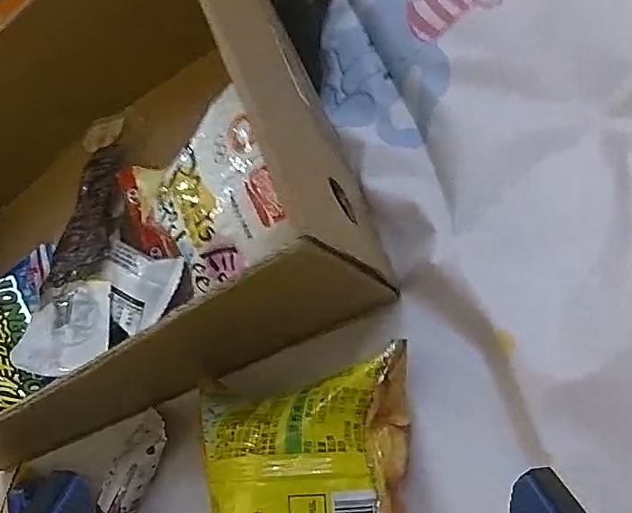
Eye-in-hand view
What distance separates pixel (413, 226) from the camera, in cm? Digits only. 21.7
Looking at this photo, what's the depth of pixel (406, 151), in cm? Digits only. 23.5
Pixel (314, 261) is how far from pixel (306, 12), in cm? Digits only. 18.5
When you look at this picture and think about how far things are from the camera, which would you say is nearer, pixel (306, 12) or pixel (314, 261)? pixel (314, 261)
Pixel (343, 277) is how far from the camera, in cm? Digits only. 17.2
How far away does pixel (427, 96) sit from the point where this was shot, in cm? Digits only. 23.5
